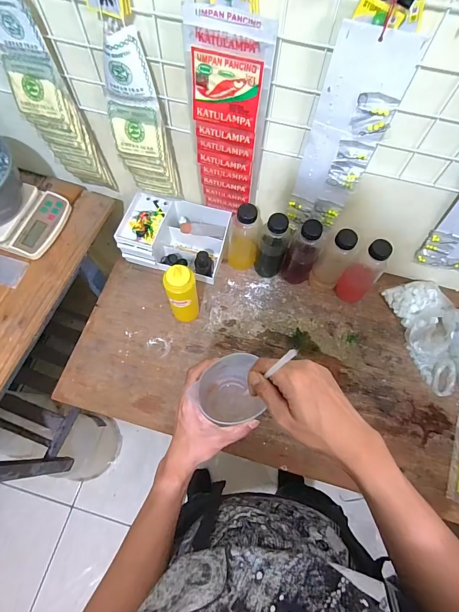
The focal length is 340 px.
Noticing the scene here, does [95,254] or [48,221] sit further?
[95,254]

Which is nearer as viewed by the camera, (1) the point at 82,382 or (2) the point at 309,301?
(1) the point at 82,382

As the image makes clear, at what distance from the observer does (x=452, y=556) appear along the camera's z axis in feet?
1.028

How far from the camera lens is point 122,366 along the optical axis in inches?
28.71

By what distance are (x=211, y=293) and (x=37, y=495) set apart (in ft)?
3.620

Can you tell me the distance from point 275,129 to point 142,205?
0.364m

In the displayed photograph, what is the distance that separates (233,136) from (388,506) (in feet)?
1.750

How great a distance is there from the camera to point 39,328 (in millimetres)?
707

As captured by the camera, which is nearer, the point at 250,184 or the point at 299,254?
the point at 250,184

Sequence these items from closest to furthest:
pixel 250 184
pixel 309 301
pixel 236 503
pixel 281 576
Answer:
pixel 281 576
pixel 236 503
pixel 250 184
pixel 309 301

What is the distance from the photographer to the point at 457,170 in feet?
1.768

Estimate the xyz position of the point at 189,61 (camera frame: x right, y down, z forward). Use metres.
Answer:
(-0.054, -0.333, 0.459)

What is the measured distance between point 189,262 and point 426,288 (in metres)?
0.556

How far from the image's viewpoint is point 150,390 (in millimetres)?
716

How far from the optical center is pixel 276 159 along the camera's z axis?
2.009 ft

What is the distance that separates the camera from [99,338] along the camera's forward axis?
2.460 feet

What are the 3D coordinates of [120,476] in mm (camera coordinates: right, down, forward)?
(-432, 673, 1329)

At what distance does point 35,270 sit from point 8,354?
183 millimetres

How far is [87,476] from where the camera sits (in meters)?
1.295

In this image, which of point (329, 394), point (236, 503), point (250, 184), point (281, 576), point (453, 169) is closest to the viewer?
point (281, 576)

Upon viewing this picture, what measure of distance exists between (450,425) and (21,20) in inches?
40.28

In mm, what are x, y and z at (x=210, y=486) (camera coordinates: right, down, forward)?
(-73, 703, 1312)

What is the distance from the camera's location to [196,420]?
0.471 metres
